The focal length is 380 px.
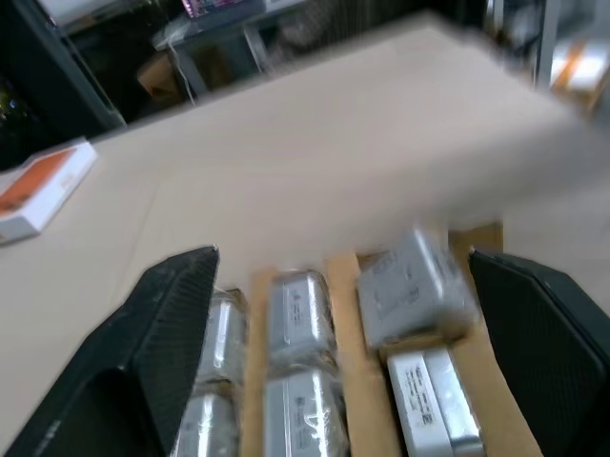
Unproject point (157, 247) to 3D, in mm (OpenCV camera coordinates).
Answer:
(-131, 14, 333)

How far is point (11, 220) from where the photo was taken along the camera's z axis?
40.4 centimetres

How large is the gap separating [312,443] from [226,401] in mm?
46

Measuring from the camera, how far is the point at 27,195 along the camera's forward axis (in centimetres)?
44.3

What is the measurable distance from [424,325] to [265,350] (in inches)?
2.85

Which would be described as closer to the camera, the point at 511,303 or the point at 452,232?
the point at 511,303

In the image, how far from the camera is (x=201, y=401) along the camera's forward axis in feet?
0.500

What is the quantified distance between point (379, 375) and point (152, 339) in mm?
110

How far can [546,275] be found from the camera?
0.244 feet

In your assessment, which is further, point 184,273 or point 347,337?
point 347,337

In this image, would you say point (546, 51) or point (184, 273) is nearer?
point (184, 273)

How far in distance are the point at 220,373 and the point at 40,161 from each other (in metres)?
0.528

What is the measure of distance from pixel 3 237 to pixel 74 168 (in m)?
0.128

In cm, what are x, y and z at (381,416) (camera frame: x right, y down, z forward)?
(2.8, 6.8, 13.6)

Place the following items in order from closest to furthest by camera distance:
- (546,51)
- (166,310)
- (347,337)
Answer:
(166,310) < (347,337) < (546,51)

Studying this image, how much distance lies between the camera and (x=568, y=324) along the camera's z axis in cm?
6.4

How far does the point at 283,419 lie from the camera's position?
135 mm

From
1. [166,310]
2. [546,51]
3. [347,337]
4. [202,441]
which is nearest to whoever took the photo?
[166,310]

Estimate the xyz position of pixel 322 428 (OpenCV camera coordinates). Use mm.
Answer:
(6, 68, 129)

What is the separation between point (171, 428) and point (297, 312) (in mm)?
100

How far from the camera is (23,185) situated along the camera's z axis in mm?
476

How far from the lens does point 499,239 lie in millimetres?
171

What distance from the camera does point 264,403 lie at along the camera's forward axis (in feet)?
0.467
